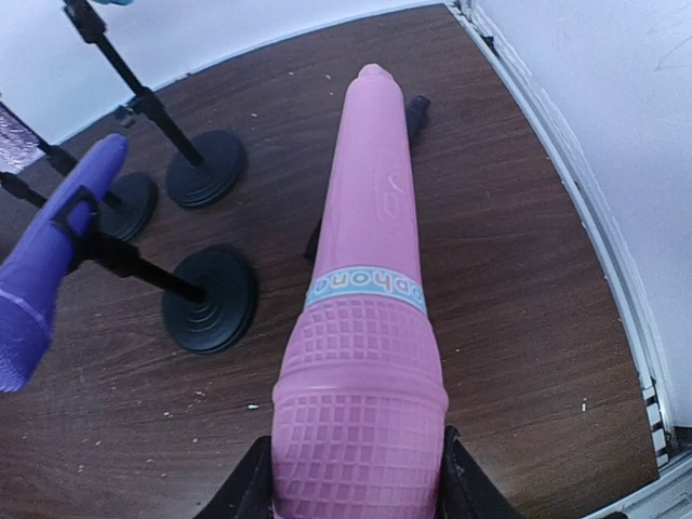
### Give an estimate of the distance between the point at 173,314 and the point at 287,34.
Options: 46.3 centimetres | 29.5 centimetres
46.3 centimetres

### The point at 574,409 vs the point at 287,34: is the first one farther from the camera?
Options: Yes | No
No

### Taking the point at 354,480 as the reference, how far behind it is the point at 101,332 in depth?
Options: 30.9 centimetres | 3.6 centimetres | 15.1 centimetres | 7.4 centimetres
30.9 centimetres

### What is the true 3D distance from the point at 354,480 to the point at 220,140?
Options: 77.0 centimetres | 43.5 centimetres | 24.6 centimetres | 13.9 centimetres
43.5 centimetres

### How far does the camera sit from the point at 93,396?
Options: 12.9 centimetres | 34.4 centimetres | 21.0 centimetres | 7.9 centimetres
34.4 centimetres

